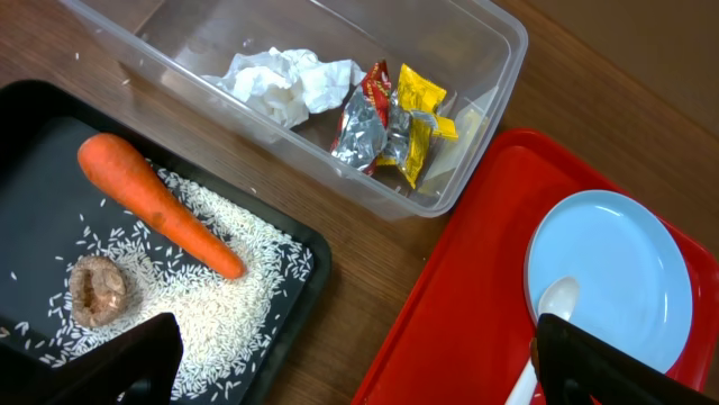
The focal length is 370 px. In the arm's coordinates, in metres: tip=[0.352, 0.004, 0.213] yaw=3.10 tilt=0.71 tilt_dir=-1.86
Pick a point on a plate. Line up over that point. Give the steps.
Plate: at (602, 242)
Where the gripper would land: (305, 301)
Offset right in the image ≈ 0.304 m
Offset up in the image ≈ 0.058 m
Image right, in the arm's axes = (cos(yaw), sin(yaw)) = (cos(3.10), sin(3.10)) = (-0.999, 0.042)
Image up, in the arm's axes = (-sin(yaw), cos(yaw)) = (-0.042, -0.999)
Move = offset right × image right + offset up × image up = 0.304 × (-0.999, 0.042) + 0.058 × (-0.042, -0.999) = (-0.306, -0.045) m
Target = tip + move = (0.352, 0.004) + (-0.306, -0.045) = (0.046, -0.041) m
Length of the move = √((-0.306)² + (-0.045)²) = 0.309 m
Lined up already (within 0.02 m)? 0.309 ≥ 0.02, so no
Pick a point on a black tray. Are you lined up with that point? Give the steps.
Black tray: at (51, 122)
Where the gripper would land: (305, 301)
Offset right in the image ≈ -0.210 m
Offset up in the image ≈ 0.139 m
Image right, in the arm's axes = (cos(yaw), sin(yaw)) = (cos(3.10), sin(3.10)) = (-0.999, 0.042)
Image up, in the arm's axes = (-sin(yaw), cos(yaw)) = (-0.042, -0.999)
Move = offset right × image right + offset up × image up = -0.210 × (-0.999, 0.042) + 0.139 × (-0.042, -0.999) = (0.204, -0.148) m
Target = tip + move = (0.352, 0.004) + (0.204, -0.148) = (0.556, -0.144) m
Length of the move = √(0.204² + (-0.148)²) = 0.252 m
Lined up (within 0.02 m)? 0.252 ≥ 0.02, so no
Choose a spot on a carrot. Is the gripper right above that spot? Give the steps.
Carrot: at (116, 168)
Where the gripper would land: (305, 301)
Offset right in the image ≈ -0.142 m
Offset up in the image ≈ 0.094 m
Image right, in the arm's axes = (cos(yaw), sin(yaw)) = (cos(3.10), sin(3.10)) = (-0.999, 0.042)
Image up, in the arm's axes = (-sin(yaw), cos(yaw)) = (-0.042, -0.999)
Move = offset right × image right + offset up × image up = -0.142 × (-0.999, 0.042) + 0.094 × (-0.042, -0.999) = (0.138, -0.100) m
Target = tip + move = (0.352, 0.004) + (0.138, -0.100) = (0.490, -0.096) m
Length of the move = √(0.138² + (-0.100)²) = 0.170 m
Lined up (within 0.02 m)? 0.170 ≥ 0.02, so no
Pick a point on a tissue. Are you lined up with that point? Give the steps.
Tissue: at (288, 84)
Where the gripper would land: (305, 301)
Offset right in the image ≈ -0.023 m
Offset up in the image ≈ 0.165 m
Image right, in the arm's axes = (cos(yaw), sin(yaw)) = (cos(3.10), sin(3.10)) = (-0.999, 0.042)
Image up, in the arm's axes = (-sin(yaw), cos(yaw)) = (-0.042, -0.999)
Move = offset right × image right + offset up × image up = -0.023 × (-0.999, 0.042) + 0.165 × (-0.042, -0.999) = (0.016, -0.166) m
Target = tip + move = (0.352, 0.004) + (0.016, -0.166) = (0.368, -0.162) m
Length of the move = √(0.016² + (-0.166)²) = 0.167 m
Lined up (within 0.02 m)? 0.167 ≥ 0.02, so no
